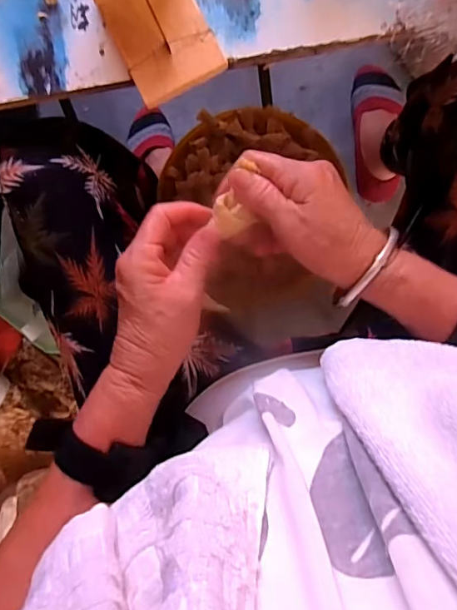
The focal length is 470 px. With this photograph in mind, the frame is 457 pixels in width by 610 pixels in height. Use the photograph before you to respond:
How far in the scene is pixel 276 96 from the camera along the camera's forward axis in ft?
2.664

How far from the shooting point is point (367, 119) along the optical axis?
0.729 m

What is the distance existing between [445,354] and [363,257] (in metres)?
0.074

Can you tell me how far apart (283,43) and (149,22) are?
10.9 cm

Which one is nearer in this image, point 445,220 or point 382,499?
point 382,499

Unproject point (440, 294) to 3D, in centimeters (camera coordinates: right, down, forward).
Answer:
(13.5, -1.0, 30.8)

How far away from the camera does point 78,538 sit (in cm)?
24.2

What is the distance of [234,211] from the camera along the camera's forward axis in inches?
12.94

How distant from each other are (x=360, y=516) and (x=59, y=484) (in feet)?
0.600

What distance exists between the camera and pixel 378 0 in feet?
1.105

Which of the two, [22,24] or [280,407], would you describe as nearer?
[280,407]

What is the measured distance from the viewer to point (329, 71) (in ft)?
2.632

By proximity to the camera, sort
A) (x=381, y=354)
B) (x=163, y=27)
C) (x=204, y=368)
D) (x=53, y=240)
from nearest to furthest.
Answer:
(x=381, y=354) < (x=163, y=27) < (x=53, y=240) < (x=204, y=368)

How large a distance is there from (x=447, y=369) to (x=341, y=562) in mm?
123

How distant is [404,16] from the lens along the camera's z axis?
340 mm

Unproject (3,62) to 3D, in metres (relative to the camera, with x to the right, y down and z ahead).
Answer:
(-0.191, -0.206, 0.362)

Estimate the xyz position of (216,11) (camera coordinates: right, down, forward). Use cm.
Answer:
(-1.0, -24.2, 35.2)

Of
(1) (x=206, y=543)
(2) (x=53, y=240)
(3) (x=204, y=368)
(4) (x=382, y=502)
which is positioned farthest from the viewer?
(3) (x=204, y=368)

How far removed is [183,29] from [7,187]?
0.203m

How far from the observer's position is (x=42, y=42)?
14.16 inches

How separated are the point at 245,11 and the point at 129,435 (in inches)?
13.15

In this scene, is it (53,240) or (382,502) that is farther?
(53,240)

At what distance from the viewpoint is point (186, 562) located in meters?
0.197
